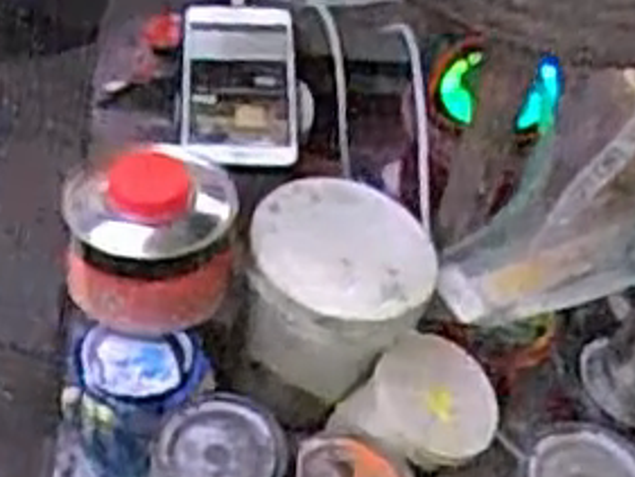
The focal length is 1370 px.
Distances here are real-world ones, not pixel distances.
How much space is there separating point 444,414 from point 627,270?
151mm

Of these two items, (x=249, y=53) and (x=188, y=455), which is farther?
(x=249, y=53)

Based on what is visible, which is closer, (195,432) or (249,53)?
(195,432)

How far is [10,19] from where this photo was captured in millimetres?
1880

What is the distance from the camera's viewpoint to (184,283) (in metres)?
0.768

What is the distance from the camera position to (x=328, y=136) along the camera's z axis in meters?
1.152

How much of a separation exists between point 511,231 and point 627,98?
11.8cm

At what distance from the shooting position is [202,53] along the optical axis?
0.981m

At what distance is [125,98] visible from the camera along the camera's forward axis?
1085 mm

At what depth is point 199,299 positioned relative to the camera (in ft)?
2.591

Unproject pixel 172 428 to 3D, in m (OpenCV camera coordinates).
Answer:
(-0.081, 0.107, 0.762)

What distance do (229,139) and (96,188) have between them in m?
0.142

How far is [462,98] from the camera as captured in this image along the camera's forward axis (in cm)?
94.7

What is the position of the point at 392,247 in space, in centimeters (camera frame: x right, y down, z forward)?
(4.4, 0.6, 83.2)

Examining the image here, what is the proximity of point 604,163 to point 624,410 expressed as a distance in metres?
0.191

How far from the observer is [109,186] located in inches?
31.46

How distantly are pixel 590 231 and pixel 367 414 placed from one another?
8.40 inches

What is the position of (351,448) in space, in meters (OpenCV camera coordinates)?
(0.019, 0.122, 0.801)

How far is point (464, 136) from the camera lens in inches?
37.92

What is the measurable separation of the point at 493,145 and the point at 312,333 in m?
0.219
